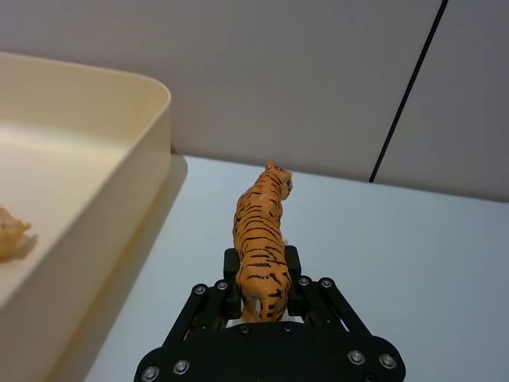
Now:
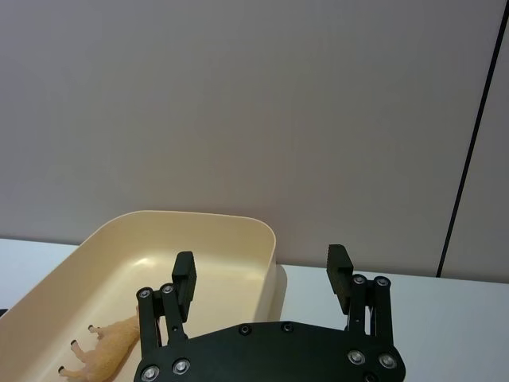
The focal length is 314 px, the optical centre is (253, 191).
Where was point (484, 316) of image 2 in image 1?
[416, 225]
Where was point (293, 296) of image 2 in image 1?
[192, 192]
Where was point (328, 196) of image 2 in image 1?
[251, 51]
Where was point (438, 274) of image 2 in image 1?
[371, 179]
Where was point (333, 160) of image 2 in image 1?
out of view
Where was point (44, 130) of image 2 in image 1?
out of view
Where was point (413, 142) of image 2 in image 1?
out of view
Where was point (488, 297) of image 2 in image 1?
[422, 206]
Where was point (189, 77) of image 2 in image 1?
out of view
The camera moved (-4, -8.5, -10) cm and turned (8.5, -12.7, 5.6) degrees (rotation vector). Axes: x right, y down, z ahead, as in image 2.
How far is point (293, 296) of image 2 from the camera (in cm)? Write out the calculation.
Match in image 1: (192, 192)
Lens distortion: small
Corrected for the turn = (192, 192) rotated by (-8.5, 12.7, -5.6) degrees = (265, 241)
Shift in y = 241 - 296 = -55 px
Pixels from centre = 241 - 191 = 50 px
Depth = (focal length * move down - pixels from centre * move ahead) / shift = (314 * (-8.5) - 50 * (-10)) / (-55) = (-2669 - (-500)) / (-55) = -2169 / (-55) = 39.4 cm
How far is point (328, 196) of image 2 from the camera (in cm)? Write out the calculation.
Match in image 1: (251, 51)
Lens distortion: small
Corrected for the turn = (251, 51) rotated by (-8.5, 12.7, -5.6) degrees = (309, 99)
Shift in y = 99 - 196 = -97 px
Pixels from centre = 99 - 191 = -92 px
Depth = (focal length * move down - pixels from centre * move ahead) / shift = (314 * (-8.5) - (-92) * (-10)) / (-97) = (-2669 - 920) / (-97) = -3589 / (-97) = 37.0 cm
